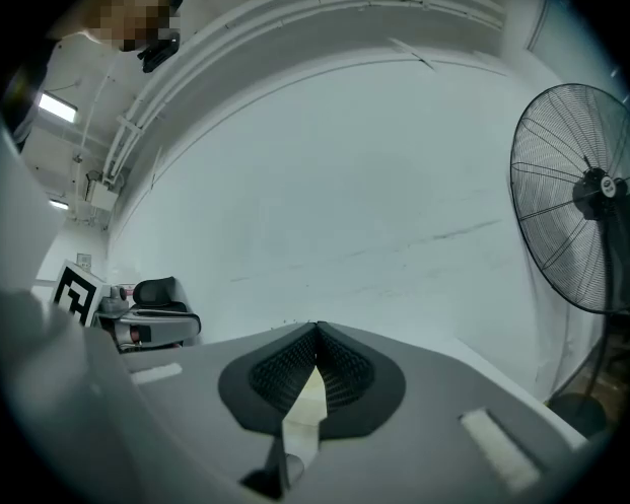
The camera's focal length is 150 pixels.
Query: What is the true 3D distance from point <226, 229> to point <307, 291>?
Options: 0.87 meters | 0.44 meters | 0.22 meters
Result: 0.44 meters
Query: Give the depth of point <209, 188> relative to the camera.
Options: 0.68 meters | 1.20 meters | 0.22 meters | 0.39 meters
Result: 0.68 meters
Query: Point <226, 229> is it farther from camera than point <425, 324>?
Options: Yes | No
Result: Yes
